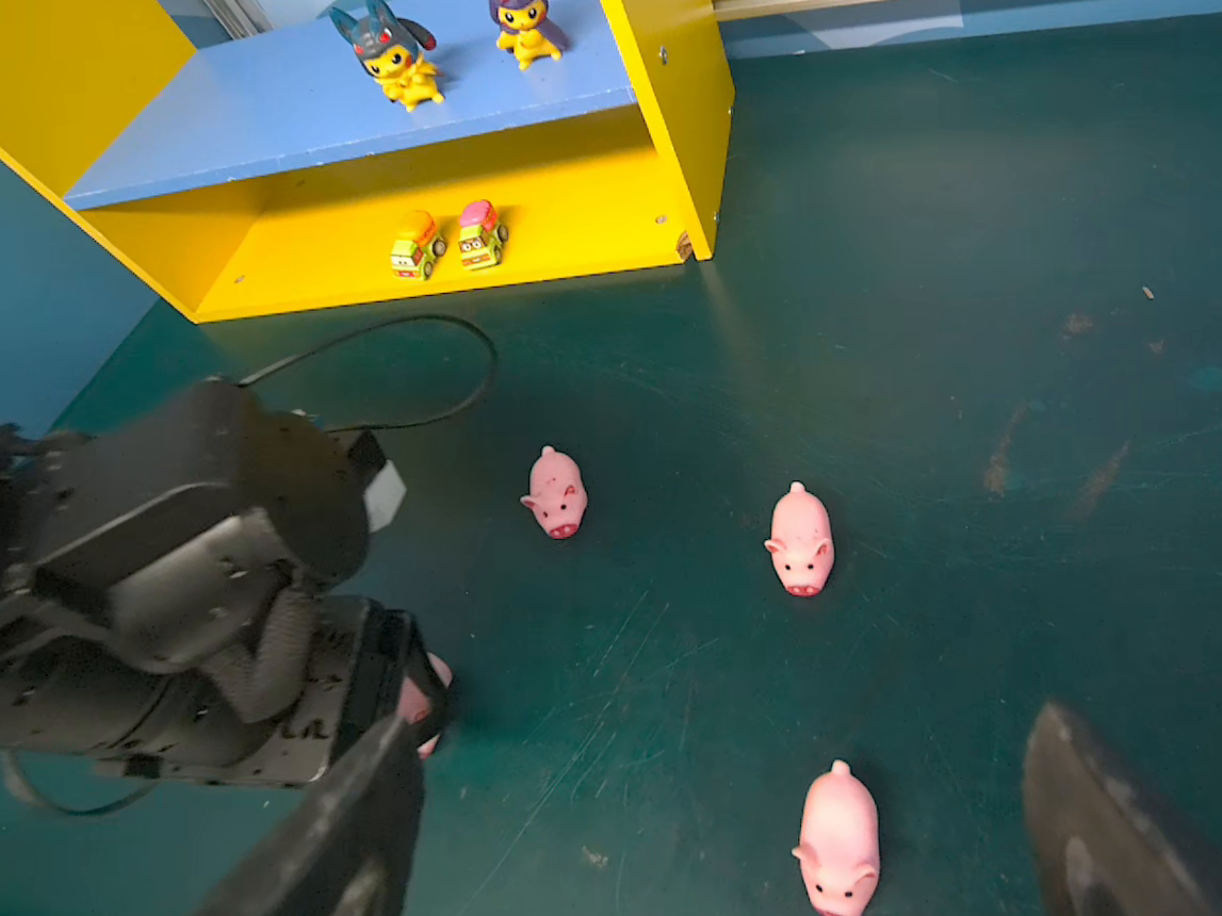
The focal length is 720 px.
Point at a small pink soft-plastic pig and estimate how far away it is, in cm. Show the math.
Position in the image: (837, 855)
Edges: (799, 841), (878, 841)
Size in pixels = 878 − 799 = 79 px
True size ≈ 3.2 cm
Depth = focal length × true size / size in pixels = 720 × 3.2 / 79 = 29.2 cm
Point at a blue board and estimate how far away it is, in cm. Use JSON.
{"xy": [269, 105], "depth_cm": 56.6}
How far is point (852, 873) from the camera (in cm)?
28.2
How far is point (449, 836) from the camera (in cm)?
35.1
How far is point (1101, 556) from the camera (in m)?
0.345
